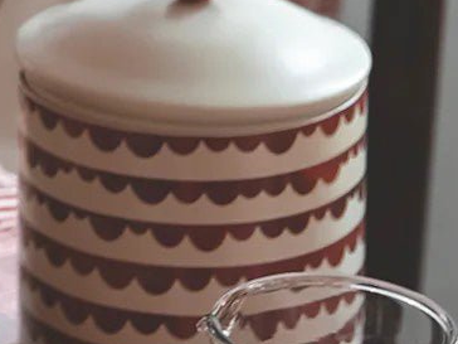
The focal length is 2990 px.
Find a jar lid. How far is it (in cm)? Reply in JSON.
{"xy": [191, 61], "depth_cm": 110.9}
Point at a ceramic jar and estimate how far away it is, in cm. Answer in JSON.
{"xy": [175, 187], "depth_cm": 111.9}
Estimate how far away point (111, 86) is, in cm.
110.9
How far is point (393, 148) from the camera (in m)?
1.719
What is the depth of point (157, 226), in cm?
112.5
